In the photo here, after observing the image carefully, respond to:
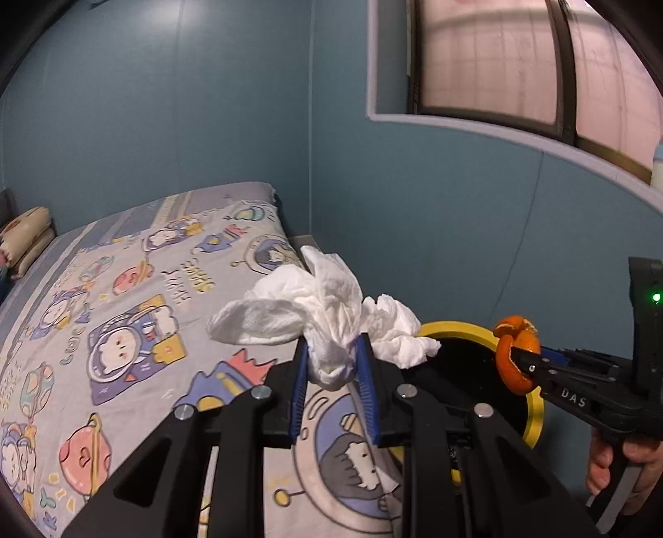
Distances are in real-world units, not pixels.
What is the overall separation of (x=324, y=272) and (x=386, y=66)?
3.276ft

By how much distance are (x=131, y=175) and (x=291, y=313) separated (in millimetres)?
1829

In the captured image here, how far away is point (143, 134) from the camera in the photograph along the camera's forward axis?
1.075 m

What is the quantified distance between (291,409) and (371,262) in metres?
0.991

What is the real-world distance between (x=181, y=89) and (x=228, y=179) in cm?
72.6

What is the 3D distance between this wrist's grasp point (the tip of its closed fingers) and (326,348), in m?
0.026

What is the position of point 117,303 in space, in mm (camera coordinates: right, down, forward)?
(-588, 62, 515)

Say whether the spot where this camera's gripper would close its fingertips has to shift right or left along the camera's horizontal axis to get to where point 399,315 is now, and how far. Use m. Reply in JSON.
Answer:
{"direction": "right", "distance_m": 0.042}

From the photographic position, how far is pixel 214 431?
0.211 ft

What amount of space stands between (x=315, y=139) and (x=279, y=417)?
1.629 metres

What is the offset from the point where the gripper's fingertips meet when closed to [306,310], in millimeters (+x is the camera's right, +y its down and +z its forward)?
(-11, -22, -18)

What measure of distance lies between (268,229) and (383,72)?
0.741 m

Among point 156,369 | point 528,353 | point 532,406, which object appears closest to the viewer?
point 528,353

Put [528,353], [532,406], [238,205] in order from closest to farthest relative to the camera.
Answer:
[528,353] < [532,406] < [238,205]

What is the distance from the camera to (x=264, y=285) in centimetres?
12.2

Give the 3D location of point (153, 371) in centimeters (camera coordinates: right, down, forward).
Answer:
(-33.9, 17.1, 37.4)

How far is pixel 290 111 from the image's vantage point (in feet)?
4.438

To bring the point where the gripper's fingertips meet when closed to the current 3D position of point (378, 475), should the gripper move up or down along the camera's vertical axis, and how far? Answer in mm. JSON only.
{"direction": "down", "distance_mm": 220}

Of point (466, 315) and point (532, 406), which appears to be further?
point (466, 315)

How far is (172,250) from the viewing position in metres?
0.733

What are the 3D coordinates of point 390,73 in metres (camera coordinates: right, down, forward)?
(0.220, -0.785, 0.701)

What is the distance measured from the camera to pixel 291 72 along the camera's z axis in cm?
119.1

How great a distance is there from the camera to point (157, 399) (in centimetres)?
32.8

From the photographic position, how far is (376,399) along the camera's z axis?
7.7 centimetres

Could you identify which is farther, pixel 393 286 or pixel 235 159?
pixel 235 159

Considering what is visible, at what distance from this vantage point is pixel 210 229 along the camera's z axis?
852 mm

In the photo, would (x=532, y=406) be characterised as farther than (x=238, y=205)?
No
